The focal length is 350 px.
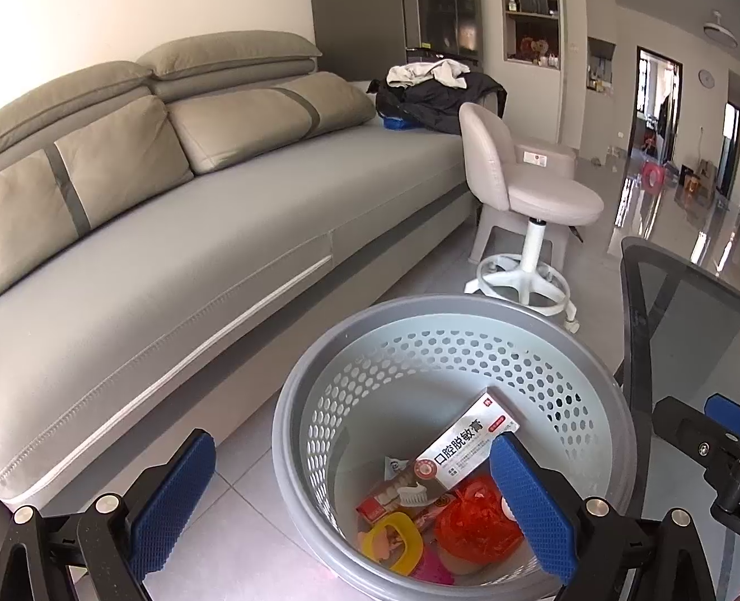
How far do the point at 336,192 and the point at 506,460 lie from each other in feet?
1.690

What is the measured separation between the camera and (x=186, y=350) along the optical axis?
1.211 feet

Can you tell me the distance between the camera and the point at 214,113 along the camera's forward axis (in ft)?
2.758

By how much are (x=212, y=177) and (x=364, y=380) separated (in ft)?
2.431

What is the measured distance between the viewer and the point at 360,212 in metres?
0.596

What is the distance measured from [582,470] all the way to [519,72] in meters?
2.366

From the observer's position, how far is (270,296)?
464 millimetres

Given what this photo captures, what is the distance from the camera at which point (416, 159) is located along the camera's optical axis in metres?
0.732

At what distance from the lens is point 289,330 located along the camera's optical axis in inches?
23.08

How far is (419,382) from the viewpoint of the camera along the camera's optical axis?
355 mm

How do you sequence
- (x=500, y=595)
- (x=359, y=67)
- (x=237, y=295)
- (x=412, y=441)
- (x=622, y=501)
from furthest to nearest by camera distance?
1. (x=359, y=67)
2. (x=237, y=295)
3. (x=412, y=441)
4. (x=622, y=501)
5. (x=500, y=595)

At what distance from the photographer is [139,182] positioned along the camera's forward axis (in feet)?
2.282

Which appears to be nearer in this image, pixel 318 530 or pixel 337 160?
pixel 318 530

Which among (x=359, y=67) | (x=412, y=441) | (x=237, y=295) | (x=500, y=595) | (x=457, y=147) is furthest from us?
(x=359, y=67)

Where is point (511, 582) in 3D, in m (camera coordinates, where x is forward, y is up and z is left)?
(0.119, -0.139, -0.075)

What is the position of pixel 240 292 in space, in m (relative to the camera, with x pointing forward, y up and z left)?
(0.423, 0.012, 0.167)

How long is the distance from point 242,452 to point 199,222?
0.469m

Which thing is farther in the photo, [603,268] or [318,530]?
[603,268]

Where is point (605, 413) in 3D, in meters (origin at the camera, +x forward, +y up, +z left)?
(0.211, -0.082, -0.185)

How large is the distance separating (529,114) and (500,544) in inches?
93.28

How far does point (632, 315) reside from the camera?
12.75 inches

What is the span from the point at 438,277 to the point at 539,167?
49.7 cm

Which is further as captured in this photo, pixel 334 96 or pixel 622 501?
pixel 334 96
